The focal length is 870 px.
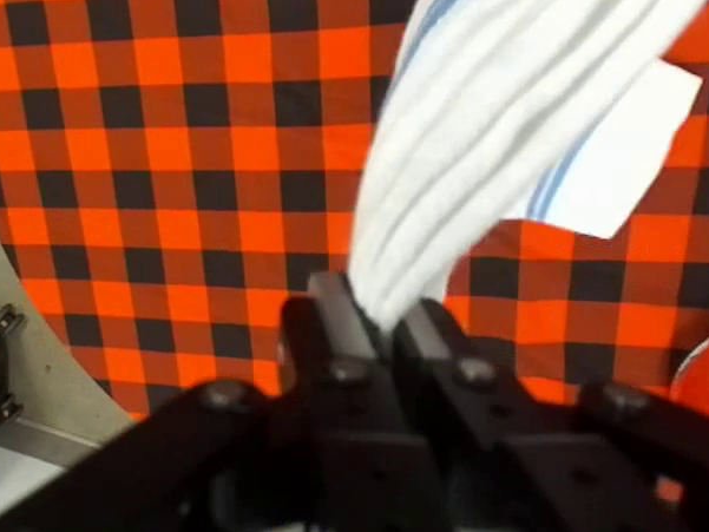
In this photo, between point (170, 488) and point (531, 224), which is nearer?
point (170, 488)

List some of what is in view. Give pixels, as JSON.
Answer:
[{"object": "towel", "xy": [538, 11]}]

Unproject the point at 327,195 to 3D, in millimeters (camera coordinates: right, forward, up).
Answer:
(-25, 774, 63)

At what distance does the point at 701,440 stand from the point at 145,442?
0.237 feet

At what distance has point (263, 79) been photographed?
0.732 m

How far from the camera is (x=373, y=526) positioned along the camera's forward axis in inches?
3.64

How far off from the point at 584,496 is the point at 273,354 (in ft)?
2.527

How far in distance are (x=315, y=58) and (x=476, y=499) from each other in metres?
0.633

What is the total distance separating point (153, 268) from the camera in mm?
841

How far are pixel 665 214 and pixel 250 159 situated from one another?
0.338m

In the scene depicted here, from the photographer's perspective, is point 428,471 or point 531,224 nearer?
point 428,471

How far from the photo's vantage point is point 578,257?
2.510 ft

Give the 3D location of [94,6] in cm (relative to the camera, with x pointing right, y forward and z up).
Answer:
(-22.5, 72.2, 22.7)

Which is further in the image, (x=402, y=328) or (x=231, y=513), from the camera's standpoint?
(x=402, y=328)

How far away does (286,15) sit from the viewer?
2.310 feet

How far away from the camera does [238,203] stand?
0.791 meters

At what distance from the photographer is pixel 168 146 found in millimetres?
776

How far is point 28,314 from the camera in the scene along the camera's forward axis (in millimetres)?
1855
